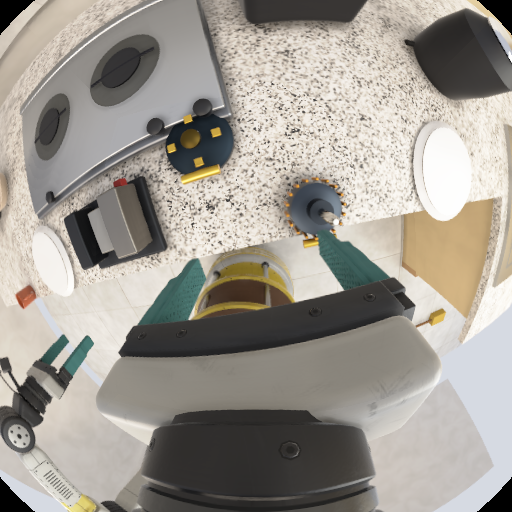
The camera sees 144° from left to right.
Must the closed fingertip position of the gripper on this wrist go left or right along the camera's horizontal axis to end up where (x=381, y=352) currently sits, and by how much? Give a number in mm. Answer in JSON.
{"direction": "right", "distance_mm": 30}

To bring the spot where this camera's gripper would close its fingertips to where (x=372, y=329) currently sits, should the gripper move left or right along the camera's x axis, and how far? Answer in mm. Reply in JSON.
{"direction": "right", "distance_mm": 31}

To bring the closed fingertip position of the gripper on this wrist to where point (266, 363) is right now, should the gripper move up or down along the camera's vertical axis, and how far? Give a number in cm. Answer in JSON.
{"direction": "down", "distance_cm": 2.9}

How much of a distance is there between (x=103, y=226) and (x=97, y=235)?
3.3 cm

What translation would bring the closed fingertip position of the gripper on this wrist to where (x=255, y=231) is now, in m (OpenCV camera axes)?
(-0.004, -0.052, 0.246)

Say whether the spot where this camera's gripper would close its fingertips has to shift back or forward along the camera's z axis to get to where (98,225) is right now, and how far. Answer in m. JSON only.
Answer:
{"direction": "forward", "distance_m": 0.166}

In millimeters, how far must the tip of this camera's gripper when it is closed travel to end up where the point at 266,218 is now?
248

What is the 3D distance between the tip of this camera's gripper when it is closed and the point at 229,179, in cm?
26.2

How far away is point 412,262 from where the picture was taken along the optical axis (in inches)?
49.10

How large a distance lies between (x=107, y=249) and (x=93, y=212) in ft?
0.295

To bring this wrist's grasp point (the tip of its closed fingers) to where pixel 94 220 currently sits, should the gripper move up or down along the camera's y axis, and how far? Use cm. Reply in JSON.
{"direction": "up", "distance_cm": 7.9}

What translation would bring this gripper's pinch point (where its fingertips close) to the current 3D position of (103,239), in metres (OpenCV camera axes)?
(-0.342, -0.037, 0.178)

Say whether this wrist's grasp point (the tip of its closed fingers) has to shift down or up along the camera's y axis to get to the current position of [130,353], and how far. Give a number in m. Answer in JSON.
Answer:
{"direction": "down", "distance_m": 0.038}

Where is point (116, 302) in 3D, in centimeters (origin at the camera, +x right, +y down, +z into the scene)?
(-133.7, 44.6, 160.3)

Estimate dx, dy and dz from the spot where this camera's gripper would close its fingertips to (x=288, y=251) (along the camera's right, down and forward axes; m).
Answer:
(0.219, -0.031, 1.195)

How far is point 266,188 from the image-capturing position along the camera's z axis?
1.300 ft

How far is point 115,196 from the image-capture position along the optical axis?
1.005 ft

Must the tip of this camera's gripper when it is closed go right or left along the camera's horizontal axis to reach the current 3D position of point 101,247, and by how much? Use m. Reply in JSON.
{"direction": "left", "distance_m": 0.355}

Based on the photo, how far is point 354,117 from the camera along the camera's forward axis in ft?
1.075

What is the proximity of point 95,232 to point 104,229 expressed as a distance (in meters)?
0.033
